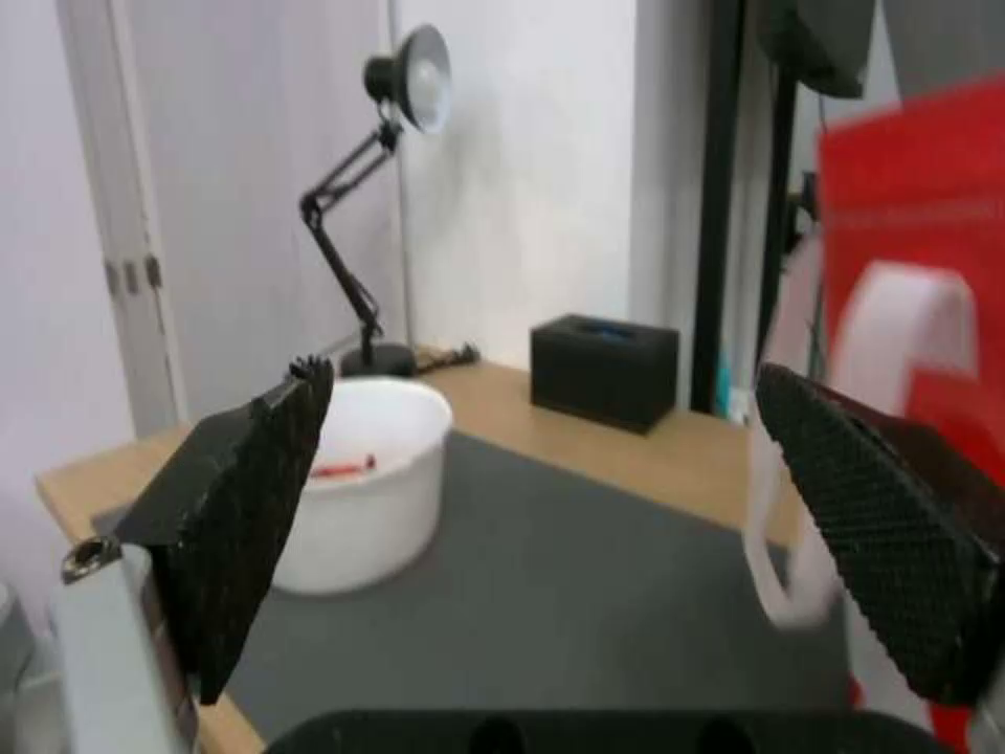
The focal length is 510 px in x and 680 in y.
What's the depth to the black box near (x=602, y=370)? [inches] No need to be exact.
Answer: 29 inches
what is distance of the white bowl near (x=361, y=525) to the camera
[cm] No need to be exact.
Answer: 43 centimeters
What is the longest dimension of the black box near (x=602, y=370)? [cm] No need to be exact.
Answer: 23 centimeters
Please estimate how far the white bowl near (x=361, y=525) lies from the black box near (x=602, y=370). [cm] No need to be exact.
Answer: 42 centimeters
